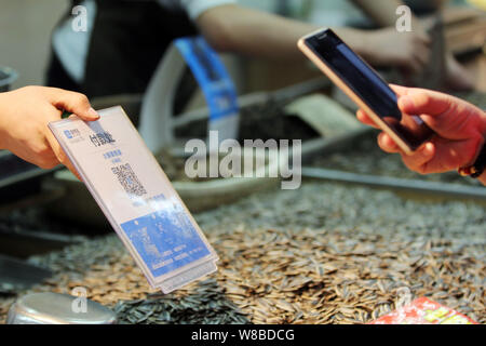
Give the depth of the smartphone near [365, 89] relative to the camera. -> 907 mm.
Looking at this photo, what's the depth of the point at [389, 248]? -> 1096 mm.
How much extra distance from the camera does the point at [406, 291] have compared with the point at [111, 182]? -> 189 mm.
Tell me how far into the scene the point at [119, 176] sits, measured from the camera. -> 795 mm.
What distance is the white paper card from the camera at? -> 797 mm.
